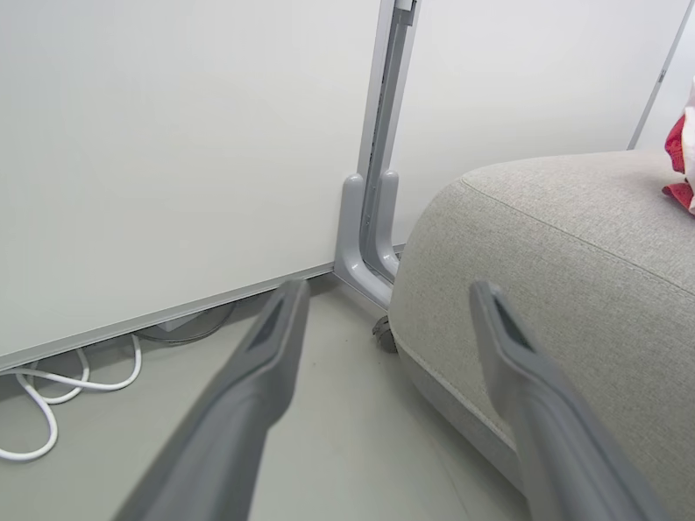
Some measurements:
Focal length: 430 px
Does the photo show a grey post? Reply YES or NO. YES
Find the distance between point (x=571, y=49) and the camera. 86.8 centimetres
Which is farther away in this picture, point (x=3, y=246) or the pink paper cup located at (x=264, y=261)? not visible
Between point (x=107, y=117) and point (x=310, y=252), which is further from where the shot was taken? point (x=310, y=252)
